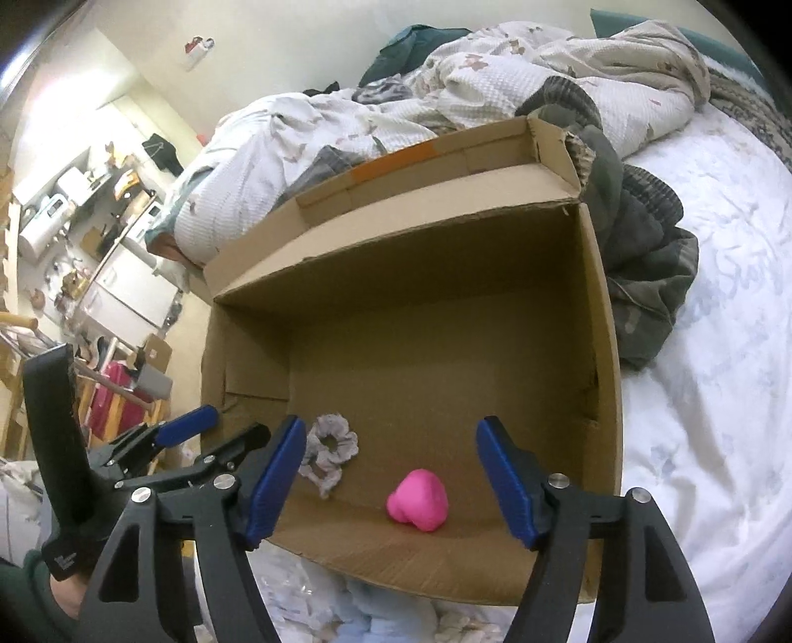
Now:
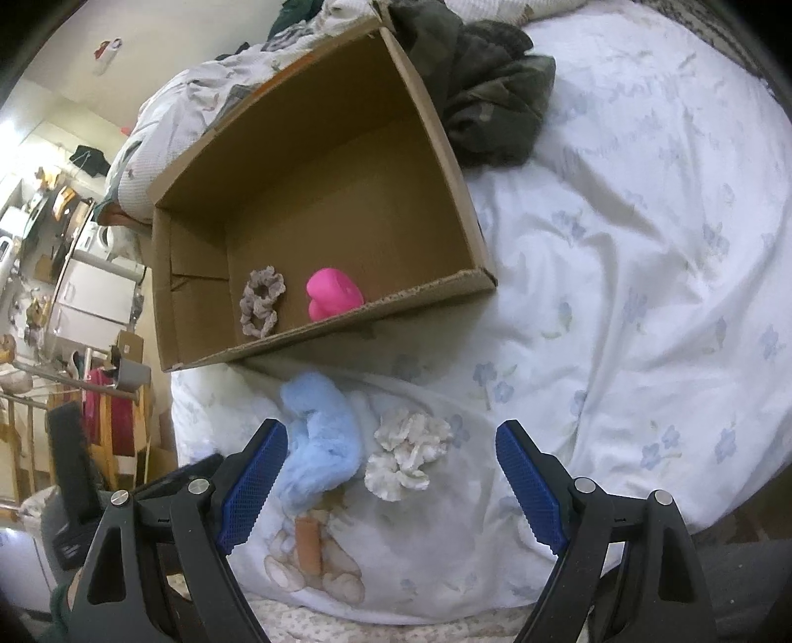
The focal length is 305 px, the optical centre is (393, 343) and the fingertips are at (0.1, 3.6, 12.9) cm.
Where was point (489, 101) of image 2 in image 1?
[639, 306]
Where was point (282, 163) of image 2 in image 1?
[380, 299]
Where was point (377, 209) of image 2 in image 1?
[486, 406]
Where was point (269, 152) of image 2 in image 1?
[368, 289]
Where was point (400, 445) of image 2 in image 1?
out of view
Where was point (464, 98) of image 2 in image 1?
[612, 291]
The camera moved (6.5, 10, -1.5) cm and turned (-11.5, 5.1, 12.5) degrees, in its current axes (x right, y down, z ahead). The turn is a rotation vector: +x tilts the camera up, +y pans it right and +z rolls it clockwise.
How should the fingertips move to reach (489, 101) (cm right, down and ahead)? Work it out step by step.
In image 1: (639, 306)
Lens distortion: too large to triangulate
Depth by eye ≈ 17.6 cm
Right of the camera ≈ 7.6 cm
Down from the camera ≈ -19.2 cm
From the fingertips = (right, down, depth) − fingertips = (7.6, -19.2, 17.6) − (0.1, 3.6, 12.9) = (7.5, -22.8, 4.7) cm
Between the fingers? no
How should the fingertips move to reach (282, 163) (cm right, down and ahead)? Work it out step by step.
In image 1: (380, 299)
Lens distortion: too large to triangulate
Depth by eye ≈ 24.9 cm
Right of the camera ≈ -11.0 cm
Down from the camera ≈ -17.8 cm
From the fingertips = (right, down, depth) − fingertips = (-11.0, -17.8, 24.9) − (0.1, 3.6, 12.9) = (-11.1, -21.4, 12.0) cm
Between the fingers? no
